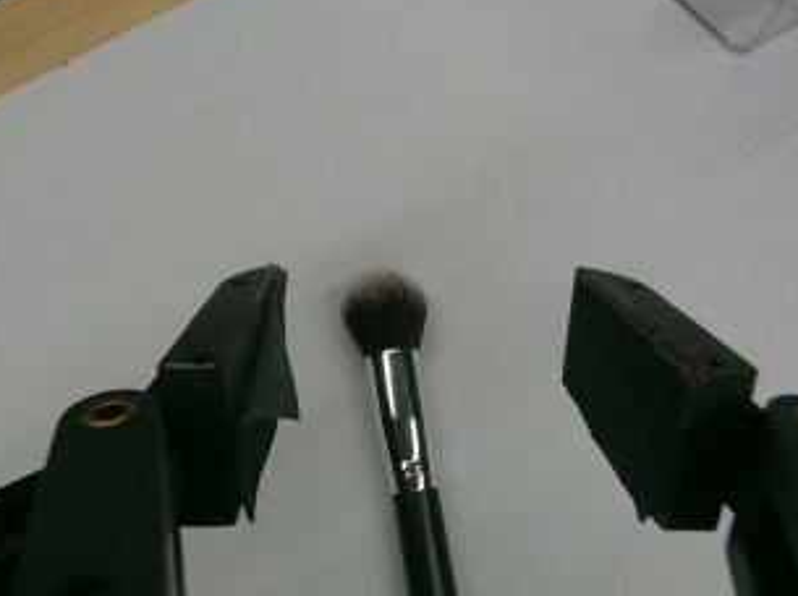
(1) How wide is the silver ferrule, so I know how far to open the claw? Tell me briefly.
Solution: In reality, the silver ferrule is 1.5cm wide.
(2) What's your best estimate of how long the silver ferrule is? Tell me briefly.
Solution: Along its longest axis, the silver ferrule measures 4.9cm.
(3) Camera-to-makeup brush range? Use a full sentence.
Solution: The range from the camera to the makeup brush is 21.6cm.
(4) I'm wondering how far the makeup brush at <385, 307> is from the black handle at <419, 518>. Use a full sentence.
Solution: The straight-line distance between the black handle at <419, 518> and the makeup brush at <385, 307> is 7.6cm.
